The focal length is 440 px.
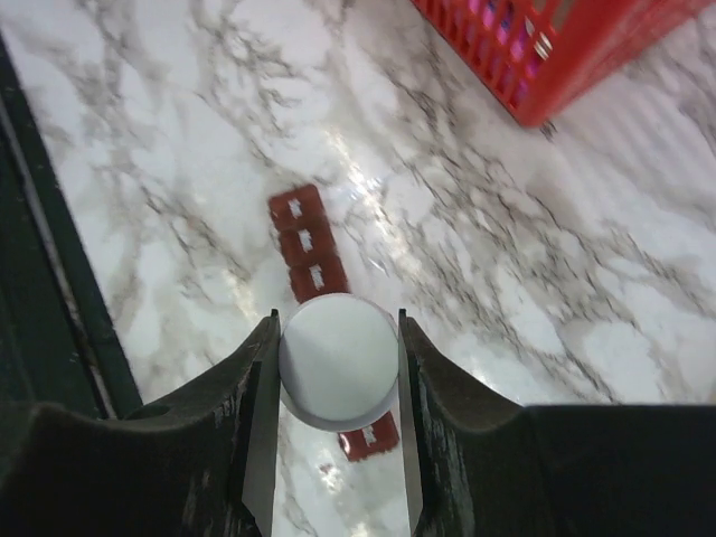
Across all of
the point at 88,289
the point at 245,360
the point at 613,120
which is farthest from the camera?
the point at 88,289

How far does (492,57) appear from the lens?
12.19 inches

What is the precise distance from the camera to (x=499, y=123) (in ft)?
1.136

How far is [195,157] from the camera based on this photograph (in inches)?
14.50

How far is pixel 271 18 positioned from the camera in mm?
383

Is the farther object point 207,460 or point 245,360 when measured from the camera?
point 245,360

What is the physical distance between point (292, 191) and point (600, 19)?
21.5 cm

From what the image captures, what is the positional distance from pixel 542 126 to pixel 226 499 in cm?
35.0

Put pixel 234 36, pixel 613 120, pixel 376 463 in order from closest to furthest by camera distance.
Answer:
pixel 376 463 < pixel 613 120 < pixel 234 36

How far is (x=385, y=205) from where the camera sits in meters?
0.345

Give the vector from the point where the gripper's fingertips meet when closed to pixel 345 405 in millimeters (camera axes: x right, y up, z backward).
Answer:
(1, -21, 16)

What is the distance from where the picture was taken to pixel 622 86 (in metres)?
0.341

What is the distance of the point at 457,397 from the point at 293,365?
2.58 inches

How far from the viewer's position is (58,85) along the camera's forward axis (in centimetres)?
39.4

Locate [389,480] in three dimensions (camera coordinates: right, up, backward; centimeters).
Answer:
(2.1, -14.9, -31.1)

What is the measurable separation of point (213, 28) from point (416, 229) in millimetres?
258

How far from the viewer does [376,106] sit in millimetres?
359

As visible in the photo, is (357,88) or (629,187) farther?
(357,88)

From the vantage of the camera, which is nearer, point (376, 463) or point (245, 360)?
point (245, 360)

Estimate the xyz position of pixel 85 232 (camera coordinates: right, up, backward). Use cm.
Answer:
(-23.3, 3.3, -36.7)

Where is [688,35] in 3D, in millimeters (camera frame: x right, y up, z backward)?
(258, 185, -342)

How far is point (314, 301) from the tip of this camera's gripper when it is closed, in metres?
0.016

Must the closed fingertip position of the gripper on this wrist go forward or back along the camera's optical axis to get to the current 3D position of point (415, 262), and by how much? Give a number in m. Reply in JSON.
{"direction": "forward", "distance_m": 0.186}

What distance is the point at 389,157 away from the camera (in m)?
0.351

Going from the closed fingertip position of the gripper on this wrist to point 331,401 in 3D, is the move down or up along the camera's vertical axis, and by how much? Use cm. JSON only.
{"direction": "down", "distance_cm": 2.0}

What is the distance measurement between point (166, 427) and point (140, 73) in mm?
420

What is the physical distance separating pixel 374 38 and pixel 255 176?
15.4 cm
